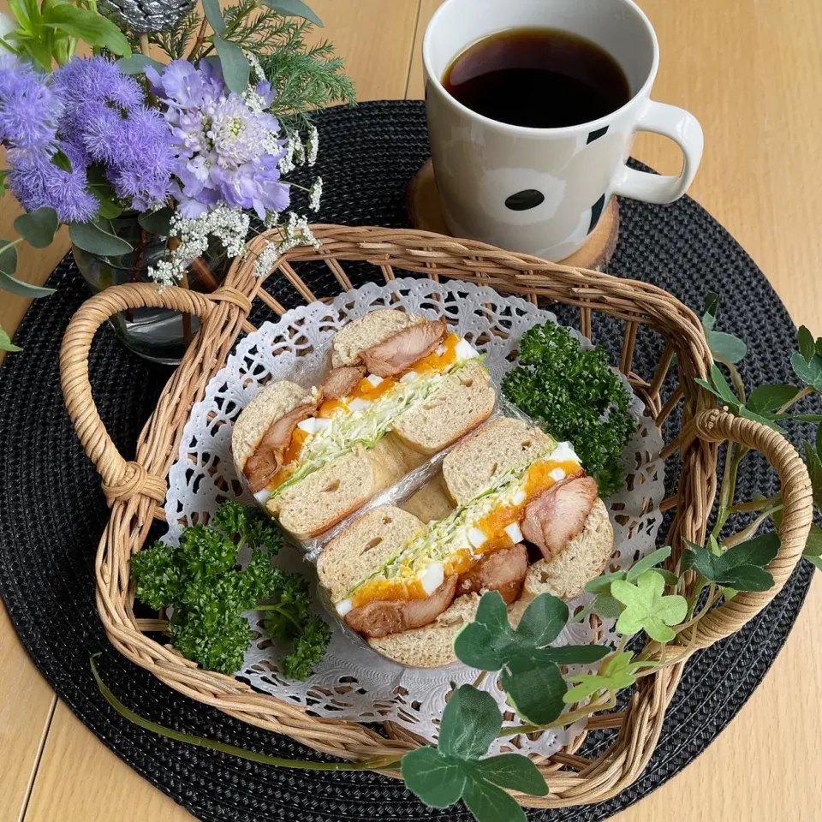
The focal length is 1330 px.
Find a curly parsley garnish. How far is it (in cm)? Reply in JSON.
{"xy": [230, 592], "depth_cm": 49.6}
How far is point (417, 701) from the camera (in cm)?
51.5
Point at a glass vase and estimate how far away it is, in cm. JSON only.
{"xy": [135, 268], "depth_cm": 53.0}
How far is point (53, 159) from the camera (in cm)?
44.1
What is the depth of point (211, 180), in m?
0.46
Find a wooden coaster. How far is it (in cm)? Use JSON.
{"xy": [435, 221], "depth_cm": 60.3}
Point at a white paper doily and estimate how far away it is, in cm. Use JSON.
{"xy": [345, 656], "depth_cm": 52.4}
